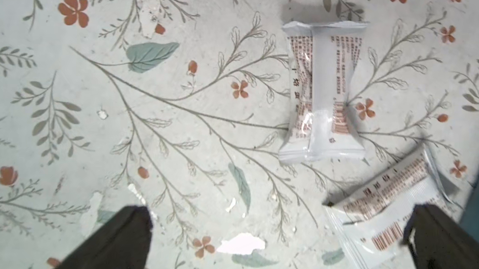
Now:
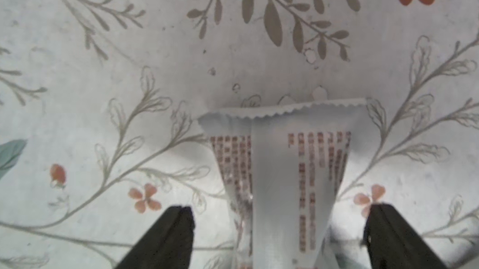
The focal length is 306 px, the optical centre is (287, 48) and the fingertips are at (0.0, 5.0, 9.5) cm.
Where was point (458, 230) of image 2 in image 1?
[409, 133]
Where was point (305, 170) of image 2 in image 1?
[339, 53]
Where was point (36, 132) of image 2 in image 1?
[186, 39]
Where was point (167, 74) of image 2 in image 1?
[268, 17]
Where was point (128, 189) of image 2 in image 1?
[231, 82]
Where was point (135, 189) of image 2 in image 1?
[235, 82]
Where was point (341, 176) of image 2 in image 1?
[356, 62]
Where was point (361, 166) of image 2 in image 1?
[362, 86]
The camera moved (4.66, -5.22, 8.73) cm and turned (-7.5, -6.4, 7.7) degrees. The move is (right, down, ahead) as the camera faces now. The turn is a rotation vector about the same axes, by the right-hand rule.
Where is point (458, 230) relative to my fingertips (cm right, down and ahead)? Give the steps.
Same point in image 1: (409, 133)
Lens distortion: small
Corrected for the turn = (409, 133) rotated by (7.5, 6.4, -7.7) degrees = (455, 75)
Shift in y = 75 - 230 = -155 px
Pixels from centre = 75 - 48 = 27 px
Depth = (focal length * move down - pixels from centre * move ahead) / shift = (306 * (-5.22) - 27 * 8.73) / (-155) = (-1597.32 - 235.71) / (-155) = -1833.03 / (-155) = 11.8 cm
Right of the camera ≈ 6.6 cm
Down from the camera ≈ 6.6 cm
Offset = (right, down, depth) - fingertips = (6.6, 6.6, 11.8) - (0.0, 5.0, 9.5) = (6.6, 1.6, 2.3) cm
Between the fingers? no
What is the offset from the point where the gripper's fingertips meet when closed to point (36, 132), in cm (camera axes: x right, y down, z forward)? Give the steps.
Same point in image 1: (186, 39)
Lens distortion: small
Corrected for the turn = (186, 39) rotated by (7.5, 6.4, -7.7) degrees = (219, 11)
Shift in x = 219 - 36 = 183 px
Pixels from centre = 219 - 287 = -68 px
Depth = (focal length * move right - pixels from centre * move ahead) / shift = (306 * 4.66 - (-68) * 8.73) / 183 = (1425.96 - (-593.64)) / 183 = 2019.6 / 183 = 11.0 cm
Right of the camera ≈ -9.0 cm
Down from the camera ≈ 2.8 cm
Offset = (right, down, depth) - fingertips = (-9.0, 2.8, 11.0) - (0.0, 5.0, 9.5) = (-9.0, -2.2, 1.5) cm
Between the fingers? no
